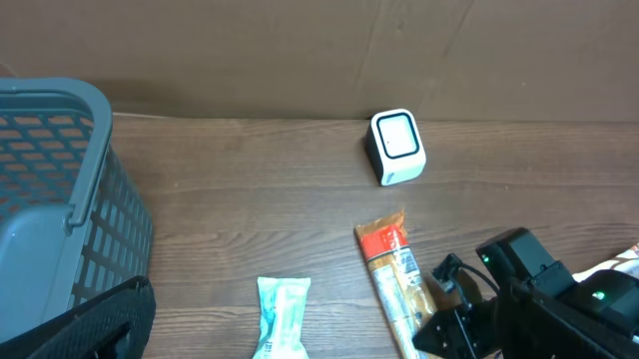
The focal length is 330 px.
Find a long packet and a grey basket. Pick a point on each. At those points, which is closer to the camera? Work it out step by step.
Long packet: pixel (404, 295), depth ≈ 52.3 cm
Grey basket: pixel (76, 227), depth ≈ 29.8 cm
Depths: 29.8 < 52.3
Closer: grey basket
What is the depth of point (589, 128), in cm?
77.2
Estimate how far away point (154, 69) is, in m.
0.585
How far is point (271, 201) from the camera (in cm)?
60.7
